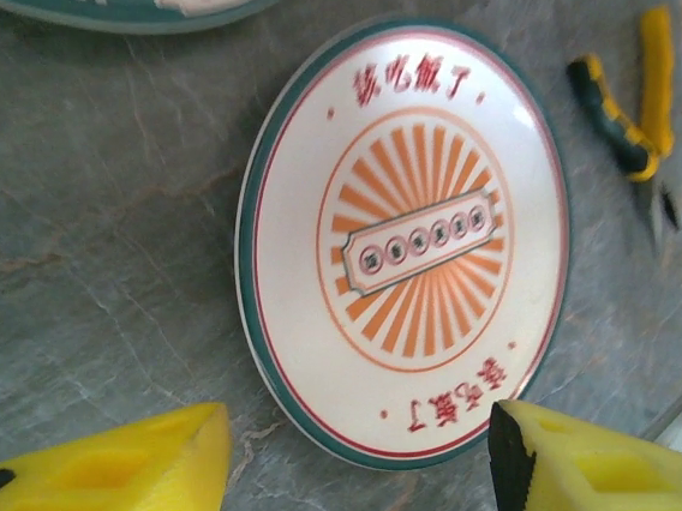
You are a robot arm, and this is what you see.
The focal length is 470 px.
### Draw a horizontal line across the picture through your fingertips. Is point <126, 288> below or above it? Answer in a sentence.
Point <126, 288> appears above the fingertips in the picture.

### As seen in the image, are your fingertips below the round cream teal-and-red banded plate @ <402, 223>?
Yes.

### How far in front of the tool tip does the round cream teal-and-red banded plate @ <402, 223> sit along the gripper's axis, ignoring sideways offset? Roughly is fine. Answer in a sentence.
Depth-wise, along the approach, the round cream teal-and-red banded plate @ <402, 223> lies in front of the fingers by 0.11 m.

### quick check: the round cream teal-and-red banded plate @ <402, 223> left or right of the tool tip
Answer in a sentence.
The round cream teal-and-red banded plate @ <402, 223> lies to the gripper's right.

